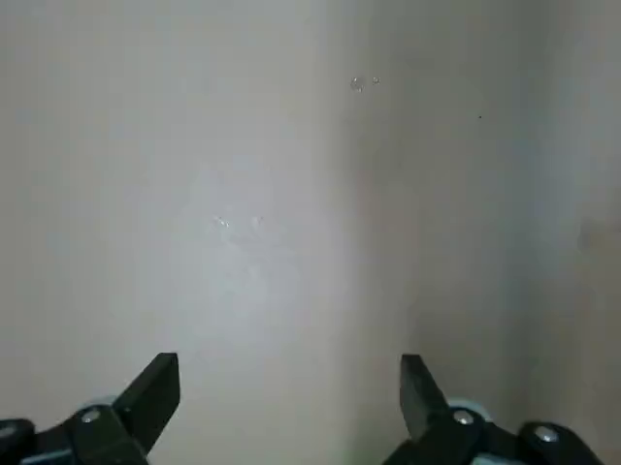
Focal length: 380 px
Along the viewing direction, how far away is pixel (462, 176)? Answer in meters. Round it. 0.54 meters
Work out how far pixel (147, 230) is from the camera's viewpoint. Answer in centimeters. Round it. 55 centimeters
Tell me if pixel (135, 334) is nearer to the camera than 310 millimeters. No
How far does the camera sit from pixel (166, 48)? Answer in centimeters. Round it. 50 centimeters
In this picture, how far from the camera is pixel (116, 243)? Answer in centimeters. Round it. 56 centimeters
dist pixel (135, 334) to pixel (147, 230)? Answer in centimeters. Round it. 17 centimeters
